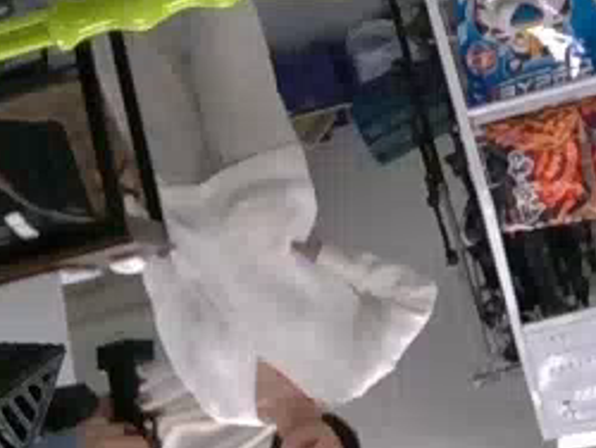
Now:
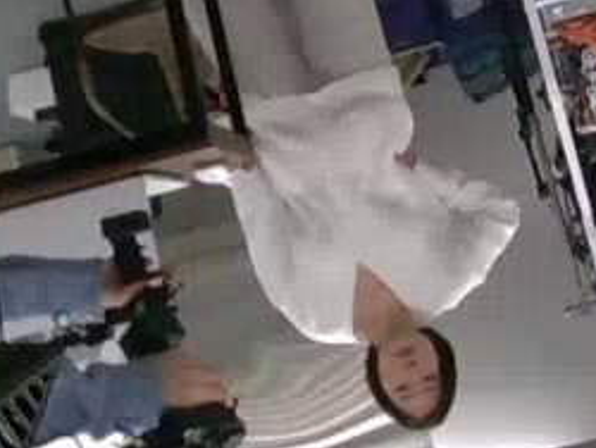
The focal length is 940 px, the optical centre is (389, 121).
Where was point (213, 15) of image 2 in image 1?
[127, 94]
